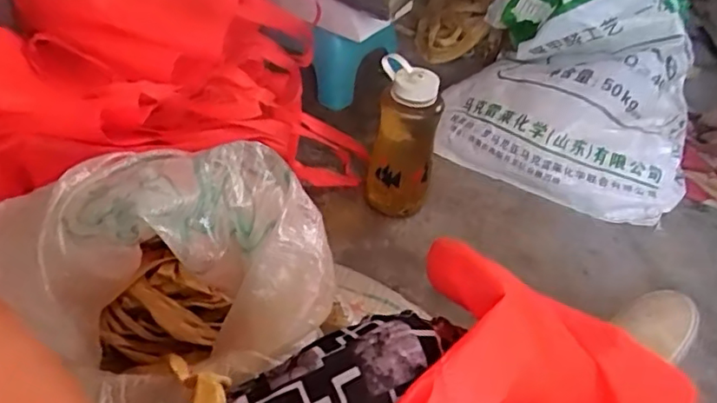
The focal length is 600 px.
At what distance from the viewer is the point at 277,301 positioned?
1.786 feet

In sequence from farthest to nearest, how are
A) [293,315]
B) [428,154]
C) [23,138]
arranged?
1. [428,154]
2. [23,138]
3. [293,315]

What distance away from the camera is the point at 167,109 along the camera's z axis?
83.4 cm

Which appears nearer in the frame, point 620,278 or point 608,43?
point 620,278

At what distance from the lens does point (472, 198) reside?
106.8 cm

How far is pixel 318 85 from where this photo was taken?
1.188 meters

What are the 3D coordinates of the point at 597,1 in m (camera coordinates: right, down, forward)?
(0.432, -0.362, 1.088)

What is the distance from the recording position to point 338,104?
1.213 meters

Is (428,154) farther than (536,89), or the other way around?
(536,89)

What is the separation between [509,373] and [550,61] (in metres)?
0.944

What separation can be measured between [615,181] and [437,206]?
311 millimetres

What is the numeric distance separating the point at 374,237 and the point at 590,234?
0.371 m

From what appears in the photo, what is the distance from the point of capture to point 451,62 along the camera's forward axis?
57.06 inches

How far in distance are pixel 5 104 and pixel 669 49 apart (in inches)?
40.75

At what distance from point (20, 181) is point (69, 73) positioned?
225 millimetres

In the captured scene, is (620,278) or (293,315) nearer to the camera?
(293,315)

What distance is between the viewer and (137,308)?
0.664 m

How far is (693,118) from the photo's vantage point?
1.249 meters

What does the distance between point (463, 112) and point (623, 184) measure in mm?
314

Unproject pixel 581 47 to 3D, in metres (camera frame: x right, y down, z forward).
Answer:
(0.424, -0.294, 1.147)

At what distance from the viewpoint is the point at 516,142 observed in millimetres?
1069

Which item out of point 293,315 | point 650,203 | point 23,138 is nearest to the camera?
point 293,315

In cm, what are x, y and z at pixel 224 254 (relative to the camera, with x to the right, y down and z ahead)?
(-11.9, 4.7, 53.4)
